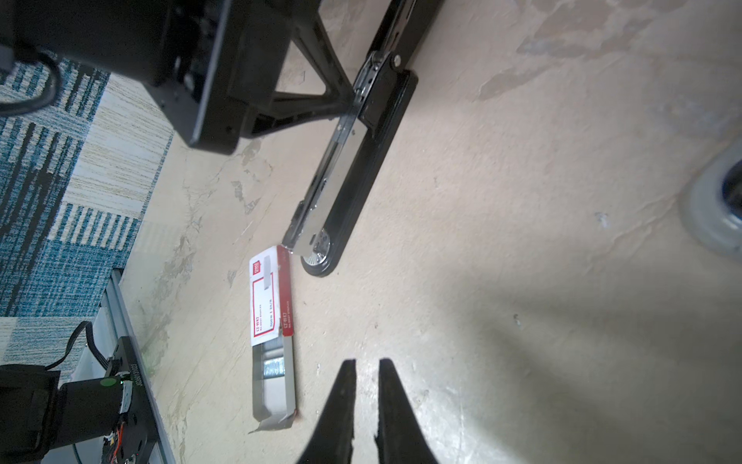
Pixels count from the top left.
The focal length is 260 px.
Question: If you scatter-plot the objects' pixel coordinates on matplotlib's default y-up axes without inverting them, which of the grey strip seen at (273, 367) or the hinge seen at (396, 61) is plotted lower?
Answer: The hinge

Question: If the arm must stay on the far side of the hinge seen at (396, 61) from the grey strip seen at (273, 367), which side of the hinge seen at (396, 61) should it be on, right or left?
Answer: Right

Question: From the camera's view, which side of the grey strip seen at (273, 367) should you push, left or right, to slide it away from the hinge seen at (396, 61)?
Answer: Right

Question: Zoomed in at the bottom of this image and scrolling up, which of the hinge seen at (396, 61) or the grey strip seen at (273, 367) comes into view first?
Answer: The grey strip

